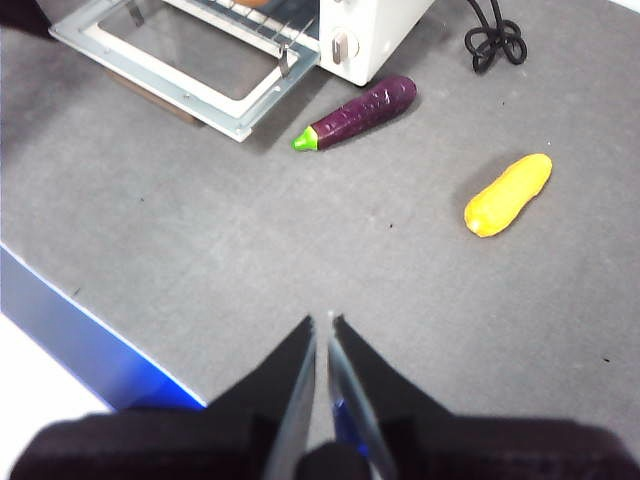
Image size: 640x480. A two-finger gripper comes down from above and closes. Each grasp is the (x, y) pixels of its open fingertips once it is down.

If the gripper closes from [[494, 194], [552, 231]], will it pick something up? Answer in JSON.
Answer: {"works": false, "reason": "finger_hits_object"}

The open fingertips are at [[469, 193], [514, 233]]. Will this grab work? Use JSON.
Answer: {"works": true}

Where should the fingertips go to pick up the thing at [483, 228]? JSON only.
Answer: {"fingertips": [[483, 181], [528, 217]]}

